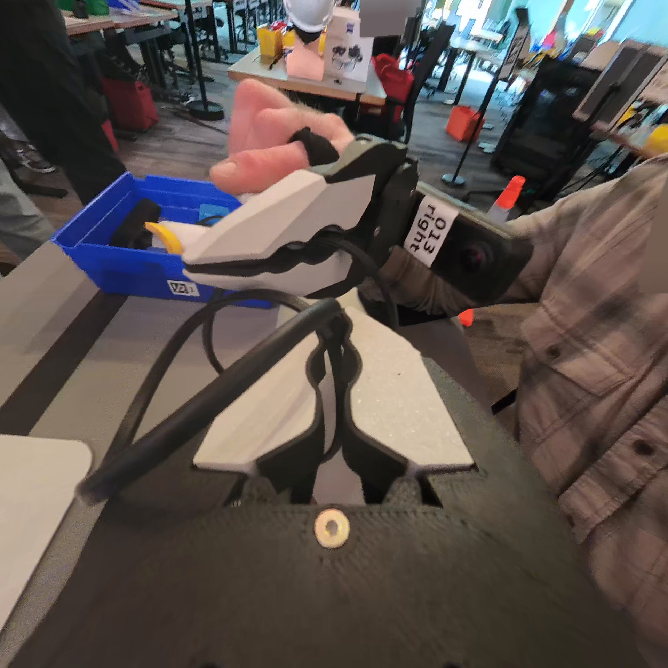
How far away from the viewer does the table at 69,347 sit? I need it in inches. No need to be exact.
Roughly 15 inches

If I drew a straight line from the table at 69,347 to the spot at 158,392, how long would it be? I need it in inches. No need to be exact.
Roughly 6 inches

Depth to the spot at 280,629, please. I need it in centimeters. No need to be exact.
Roughly 4 centimeters

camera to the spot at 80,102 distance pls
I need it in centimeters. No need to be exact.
Roughly 100 centimeters

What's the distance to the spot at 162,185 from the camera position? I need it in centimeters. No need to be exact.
Roughly 51 centimeters

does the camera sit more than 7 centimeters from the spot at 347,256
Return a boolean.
True

